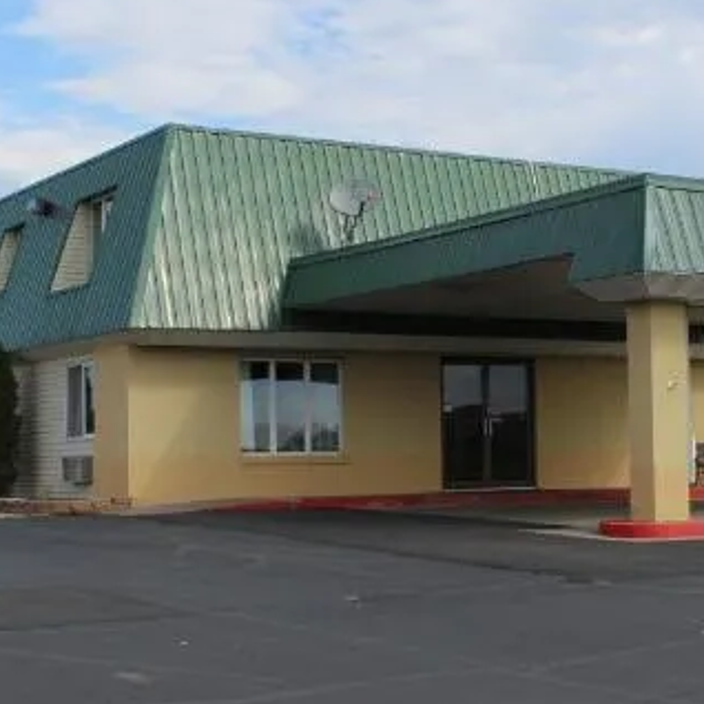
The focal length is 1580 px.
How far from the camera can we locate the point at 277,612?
41.3 feet

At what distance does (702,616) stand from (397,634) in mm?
2461

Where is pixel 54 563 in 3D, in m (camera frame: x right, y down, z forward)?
(-3.07, 2.19, 16.59)

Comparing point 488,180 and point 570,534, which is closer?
point 570,534

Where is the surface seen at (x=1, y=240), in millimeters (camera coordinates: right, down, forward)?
(-7111, -2275, 32643)

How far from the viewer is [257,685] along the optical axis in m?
9.36

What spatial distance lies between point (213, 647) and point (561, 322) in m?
18.2

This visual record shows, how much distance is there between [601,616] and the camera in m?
12.1

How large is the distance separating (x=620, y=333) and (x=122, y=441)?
9279 millimetres

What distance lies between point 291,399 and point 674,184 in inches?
397

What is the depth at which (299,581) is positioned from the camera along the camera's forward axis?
14.8 metres

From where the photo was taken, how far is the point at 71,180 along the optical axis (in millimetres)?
29061

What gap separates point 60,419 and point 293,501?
5.16 metres

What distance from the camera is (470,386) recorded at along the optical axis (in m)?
28.5

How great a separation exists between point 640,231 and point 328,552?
514cm

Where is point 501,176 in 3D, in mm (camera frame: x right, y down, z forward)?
(2745, -3237, 28860)

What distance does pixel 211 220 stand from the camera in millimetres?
25464

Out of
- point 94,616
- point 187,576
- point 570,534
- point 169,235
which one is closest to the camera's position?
point 94,616

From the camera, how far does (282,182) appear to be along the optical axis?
2659 centimetres

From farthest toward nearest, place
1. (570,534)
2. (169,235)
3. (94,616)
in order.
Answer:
(169,235) > (570,534) > (94,616)

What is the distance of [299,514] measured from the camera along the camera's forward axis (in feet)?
79.2

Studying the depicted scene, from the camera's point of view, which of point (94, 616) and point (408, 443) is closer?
point (94, 616)

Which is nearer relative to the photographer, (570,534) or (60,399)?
(570,534)
